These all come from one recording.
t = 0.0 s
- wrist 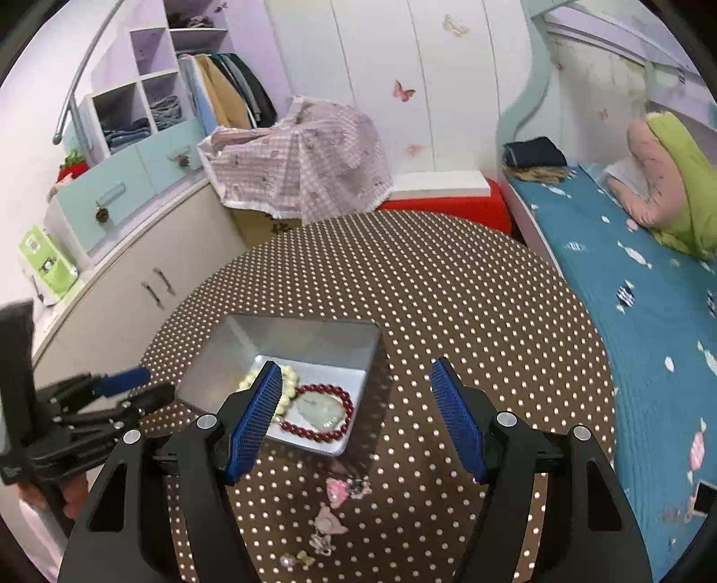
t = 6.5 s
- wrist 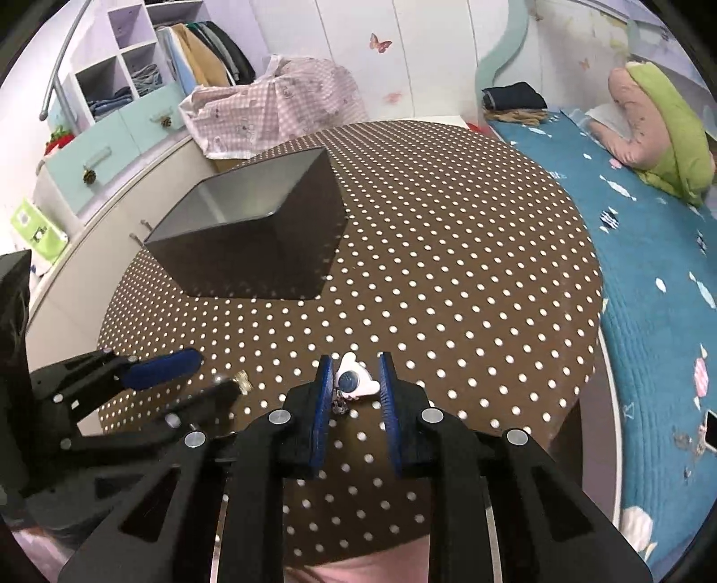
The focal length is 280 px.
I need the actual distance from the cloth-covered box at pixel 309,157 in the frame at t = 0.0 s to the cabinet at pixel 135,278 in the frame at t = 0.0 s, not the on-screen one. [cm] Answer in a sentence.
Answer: The estimated distance from the cabinet at pixel 135,278 in the frame at t = 0.0 s to the cloth-covered box at pixel 309,157 in the frame at t = 0.0 s is 71.5 cm.
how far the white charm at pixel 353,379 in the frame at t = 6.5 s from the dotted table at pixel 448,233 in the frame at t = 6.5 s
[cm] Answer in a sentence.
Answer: A straight line from the white charm at pixel 353,379 in the frame at t = 6.5 s to the dotted table at pixel 448,233 in the frame at t = 6.5 s would be 12.8 cm long.
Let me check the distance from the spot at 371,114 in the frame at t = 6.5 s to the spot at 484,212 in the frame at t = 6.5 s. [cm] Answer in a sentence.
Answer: The spot at 371,114 in the frame at t = 6.5 s and the spot at 484,212 in the frame at t = 6.5 s sit about 157.1 cm from each other.
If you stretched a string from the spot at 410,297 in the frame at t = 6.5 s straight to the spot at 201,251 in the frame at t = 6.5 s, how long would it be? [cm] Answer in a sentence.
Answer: The Euclidean distance from the spot at 410,297 in the frame at t = 6.5 s to the spot at 201,251 in the frame at t = 6.5 s measures 14.2 cm.
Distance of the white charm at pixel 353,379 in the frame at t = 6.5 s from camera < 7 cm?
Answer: no
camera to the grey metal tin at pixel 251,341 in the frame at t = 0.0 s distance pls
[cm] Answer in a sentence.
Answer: The distance between the camera and the grey metal tin at pixel 251,341 in the frame at t = 0.0 s comes out to 25.8 cm.
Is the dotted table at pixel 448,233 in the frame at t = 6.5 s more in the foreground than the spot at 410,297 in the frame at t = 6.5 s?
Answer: no
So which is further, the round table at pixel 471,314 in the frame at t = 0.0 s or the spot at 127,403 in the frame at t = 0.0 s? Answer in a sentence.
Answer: Of the round table at pixel 471,314 in the frame at t = 0.0 s and the spot at 127,403 in the frame at t = 0.0 s, the one with the larger depth is the round table at pixel 471,314 in the frame at t = 0.0 s.
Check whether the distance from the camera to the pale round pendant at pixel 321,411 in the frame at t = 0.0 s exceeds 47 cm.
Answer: no
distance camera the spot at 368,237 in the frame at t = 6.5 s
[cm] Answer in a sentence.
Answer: The spot at 368,237 in the frame at t = 6.5 s lies at roughly 21.1 cm from the camera.
